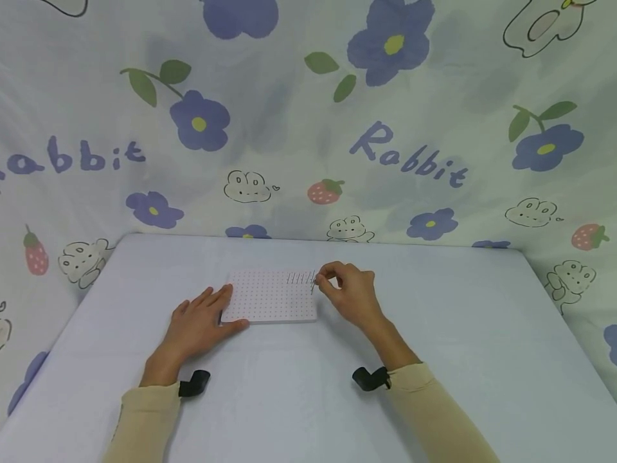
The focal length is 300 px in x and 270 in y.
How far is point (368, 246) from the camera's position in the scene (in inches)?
30.32

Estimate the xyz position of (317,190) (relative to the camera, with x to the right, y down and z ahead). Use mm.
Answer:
(19, -95, 624)

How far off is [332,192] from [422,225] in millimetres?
249

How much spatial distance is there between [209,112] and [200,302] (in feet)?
1.211

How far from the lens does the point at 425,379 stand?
16.02 inches

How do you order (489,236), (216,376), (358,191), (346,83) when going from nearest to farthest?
1. (346,83)
2. (216,376)
3. (358,191)
4. (489,236)

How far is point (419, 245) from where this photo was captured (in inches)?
30.21

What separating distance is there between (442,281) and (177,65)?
0.688 meters

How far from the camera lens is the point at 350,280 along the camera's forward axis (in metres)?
0.484

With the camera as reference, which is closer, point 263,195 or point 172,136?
point 172,136

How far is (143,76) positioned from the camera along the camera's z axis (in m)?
0.458

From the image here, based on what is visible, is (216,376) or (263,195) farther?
(263,195)

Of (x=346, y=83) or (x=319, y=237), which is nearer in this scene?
(x=346, y=83)

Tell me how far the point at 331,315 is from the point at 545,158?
0.532 meters

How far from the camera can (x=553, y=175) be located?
1.786ft

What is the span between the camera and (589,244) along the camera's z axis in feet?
1.908

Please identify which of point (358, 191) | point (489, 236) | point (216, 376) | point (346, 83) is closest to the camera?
point (346, 83)

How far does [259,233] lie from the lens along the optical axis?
741 millimetres

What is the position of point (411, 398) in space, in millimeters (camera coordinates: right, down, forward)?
(143, 256, 403)

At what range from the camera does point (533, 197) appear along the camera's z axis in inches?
23.60

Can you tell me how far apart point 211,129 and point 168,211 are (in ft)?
0.885

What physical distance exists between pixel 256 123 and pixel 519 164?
0.501m

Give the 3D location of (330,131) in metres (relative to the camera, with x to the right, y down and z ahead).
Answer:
(0.038, -0.191, 0.511)
